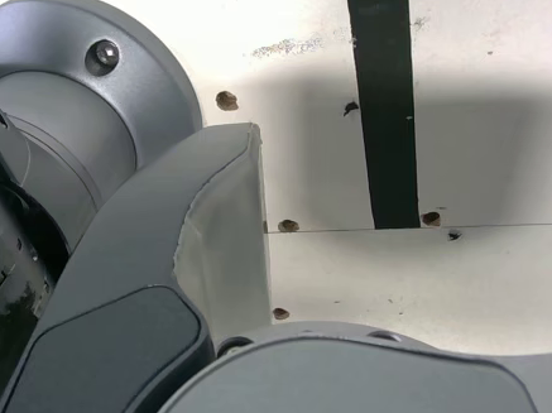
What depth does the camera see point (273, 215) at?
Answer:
23.4 cm
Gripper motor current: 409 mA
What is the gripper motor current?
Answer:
The gripper motor current is 409 mA.
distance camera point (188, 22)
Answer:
17.7 cm
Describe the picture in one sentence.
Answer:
Grey robot parts fill the left and bottom of the view, over a pale, scuffed surface with several small holes and a straight black strip.
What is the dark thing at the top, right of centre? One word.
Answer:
Strip
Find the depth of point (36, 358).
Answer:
6.7 cm
